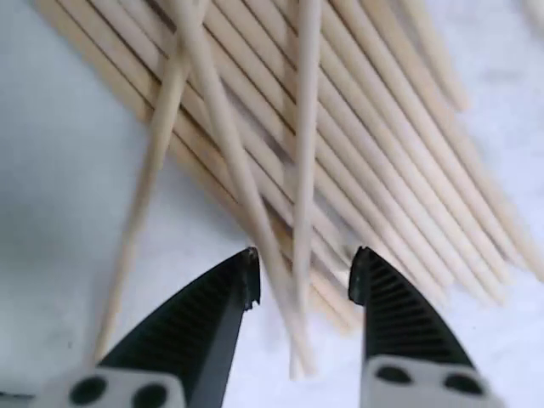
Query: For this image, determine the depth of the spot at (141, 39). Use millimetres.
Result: 107 millimetres.
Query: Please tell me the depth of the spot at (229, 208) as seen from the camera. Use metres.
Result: 0.126 metres.
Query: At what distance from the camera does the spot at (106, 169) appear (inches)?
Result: 4.8 inches.
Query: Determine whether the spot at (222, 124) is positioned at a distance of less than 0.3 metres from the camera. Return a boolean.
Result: True
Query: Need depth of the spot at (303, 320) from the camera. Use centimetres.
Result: 14.6 centimetres.
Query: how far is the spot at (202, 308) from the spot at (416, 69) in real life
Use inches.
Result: 3.6 inches.
